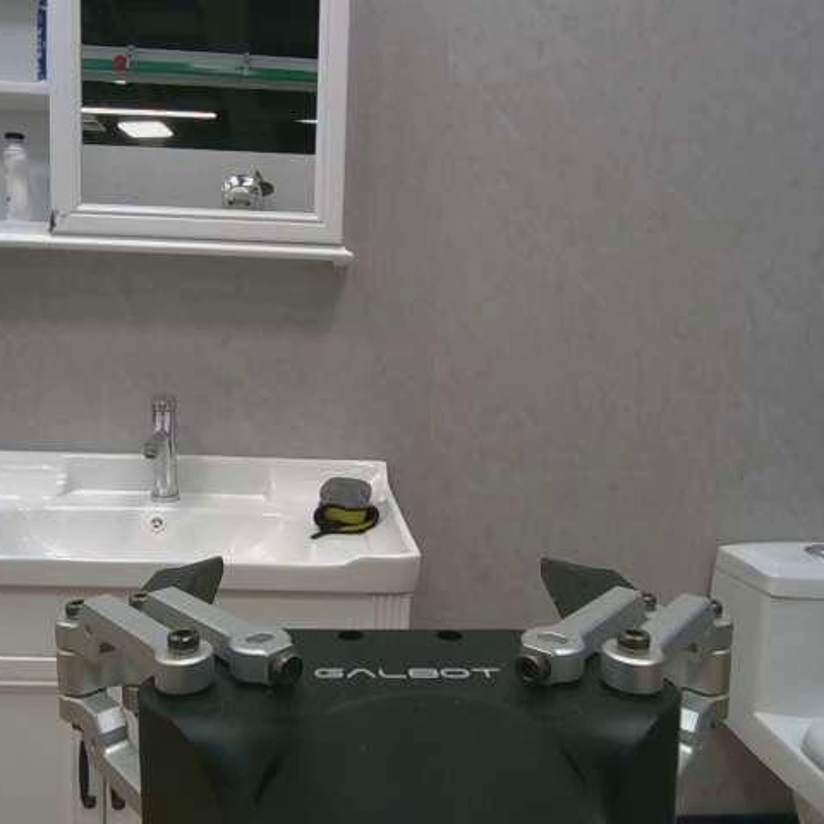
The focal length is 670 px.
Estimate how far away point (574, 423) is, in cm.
126.7
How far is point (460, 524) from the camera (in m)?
1.291
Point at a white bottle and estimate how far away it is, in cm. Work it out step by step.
Location: (18, 175)
Endpoints: (16, 132), (18, 220)
Apparent size = sqrt((18 - 16)^2 + (220 - 132)^2) = 88 px
True size: about 14.2 cm
Distance from the camera = focal length * true size / apparent size = 670 * 14.2 / 88 = 108.1 cm
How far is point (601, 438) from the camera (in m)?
1.273
